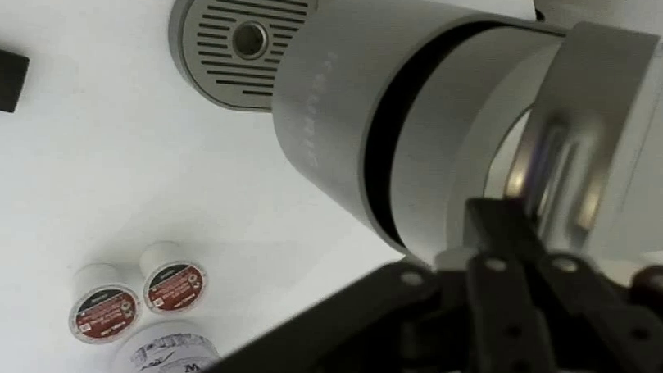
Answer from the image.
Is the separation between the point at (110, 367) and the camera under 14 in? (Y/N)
N
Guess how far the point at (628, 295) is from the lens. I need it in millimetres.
That's 118 mm.
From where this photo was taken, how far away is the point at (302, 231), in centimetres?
That's 58.2 cm.
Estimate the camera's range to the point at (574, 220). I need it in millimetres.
It's 169 mm away.
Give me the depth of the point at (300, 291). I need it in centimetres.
Roughly 60.8 cm.
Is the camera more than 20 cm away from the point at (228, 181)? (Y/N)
Y
